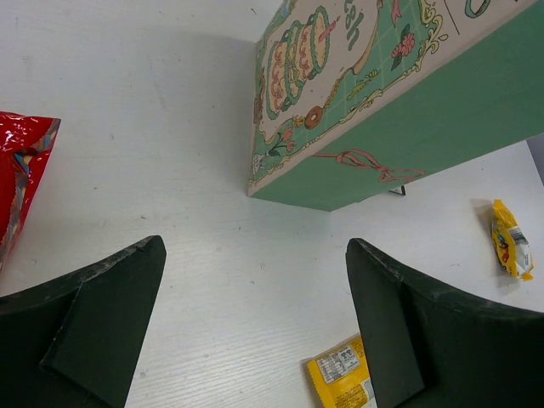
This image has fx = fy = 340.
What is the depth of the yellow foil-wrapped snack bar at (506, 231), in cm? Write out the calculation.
Actual span ≈ 12.3 cm
Opposite edges: (496, 199), (522, 278)
Apparent span = sqrt((522 - 496)^2 + (278 - 199)^2) = 83 px
Depth = focal length * actual span / apparent span = 340 * 12.3 / 83 = 50.4 cm
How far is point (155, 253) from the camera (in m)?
0.139
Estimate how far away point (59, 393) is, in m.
0.079
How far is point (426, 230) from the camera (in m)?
0.470
